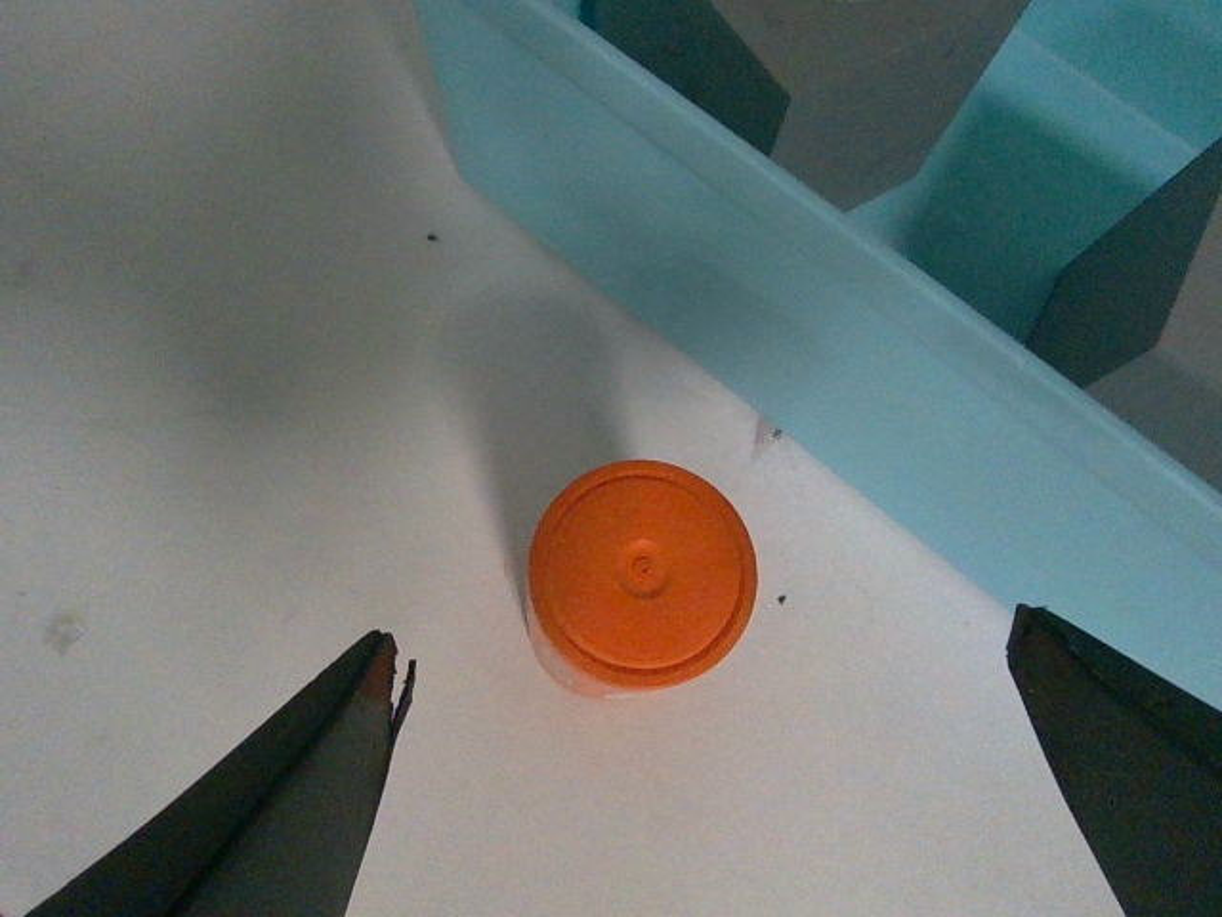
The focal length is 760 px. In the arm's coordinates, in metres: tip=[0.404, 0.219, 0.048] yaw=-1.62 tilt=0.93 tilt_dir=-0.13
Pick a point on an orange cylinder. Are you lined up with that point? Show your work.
Orange cylinder: at (640, 575)
Going straight down, the gripper lands at: (620, 683)
Offset right in the image ≈ 0.004 m
Offset up in the image ≈ 0.020 m
Image right, in the arm's axes = (cos(yaw), sin(yaw)) = (cos(-1.62), sin(-1.62)) = (-0.049, -0.999)
Image up, in the arm's axes = (-sin(yaw), cos(yaw)) = (0.999, -0.049)
Move = offset right × image right + offset up × image up = 0.004 × (-0.049, -0.999) + 0.020 × (0.999, -0.049) = (0.020, -0.005) m
Goal = tip + move = (0.404, 0.219) + (0.020, -0.005) = (0.424, 0.214) m
Distance to move = √(0.020² + (-0.005)²) = 0.021 m
Lined up (within 0.02 m)? 0.021 ≥ 0.02, so no
